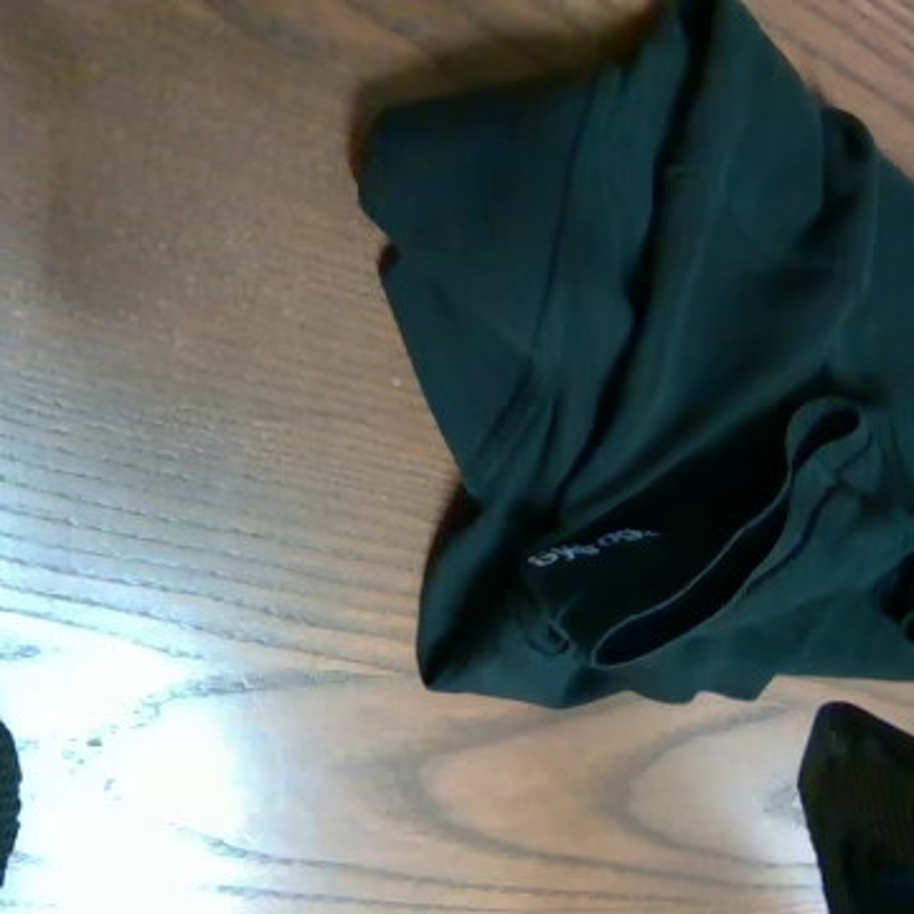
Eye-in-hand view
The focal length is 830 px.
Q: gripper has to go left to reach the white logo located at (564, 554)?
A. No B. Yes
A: A.
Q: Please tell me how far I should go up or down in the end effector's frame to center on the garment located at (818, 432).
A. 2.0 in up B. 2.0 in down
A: B.
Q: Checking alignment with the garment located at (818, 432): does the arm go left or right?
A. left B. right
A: B.
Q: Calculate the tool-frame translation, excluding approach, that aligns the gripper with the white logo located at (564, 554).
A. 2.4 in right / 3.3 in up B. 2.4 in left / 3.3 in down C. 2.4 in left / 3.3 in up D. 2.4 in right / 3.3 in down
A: D.
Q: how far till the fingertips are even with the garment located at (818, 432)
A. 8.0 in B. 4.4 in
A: A.
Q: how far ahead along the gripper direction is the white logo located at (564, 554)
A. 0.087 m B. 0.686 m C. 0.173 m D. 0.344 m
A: C.
